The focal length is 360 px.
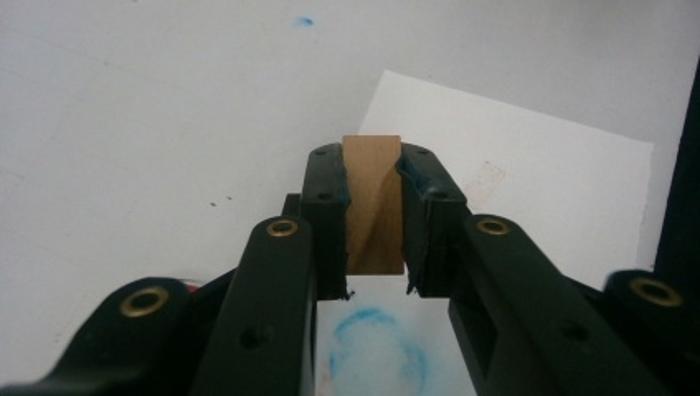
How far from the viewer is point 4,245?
20.7 cm

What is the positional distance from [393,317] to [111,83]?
23.2cm

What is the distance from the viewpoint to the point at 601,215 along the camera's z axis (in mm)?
179

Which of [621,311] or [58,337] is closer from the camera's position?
[621,311]

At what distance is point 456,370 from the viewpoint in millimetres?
164

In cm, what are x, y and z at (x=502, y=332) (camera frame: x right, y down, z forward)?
(2.5, 2.2, 6.0)

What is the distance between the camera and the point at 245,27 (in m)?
0.24

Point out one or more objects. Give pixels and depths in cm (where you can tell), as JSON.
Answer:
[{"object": "small tan wooden block", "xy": [373, 198], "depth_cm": 9.7}, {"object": "blue ink ring", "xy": [375, 347]}, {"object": "small white paper sheet", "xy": [529, 180], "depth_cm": 18.8}]

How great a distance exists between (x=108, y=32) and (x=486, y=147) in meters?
0.27

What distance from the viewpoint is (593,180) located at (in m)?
0.18

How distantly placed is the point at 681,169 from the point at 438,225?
18.1cm

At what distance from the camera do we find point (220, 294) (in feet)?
0.23

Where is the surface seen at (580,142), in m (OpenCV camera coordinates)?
(0.123, -0.030, 0.191)

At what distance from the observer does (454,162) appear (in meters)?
0.19

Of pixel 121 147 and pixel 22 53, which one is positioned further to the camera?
pixel 22 53

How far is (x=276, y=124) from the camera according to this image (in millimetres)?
213

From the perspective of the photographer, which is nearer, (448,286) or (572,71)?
(448,286)

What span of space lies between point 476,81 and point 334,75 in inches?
3.31
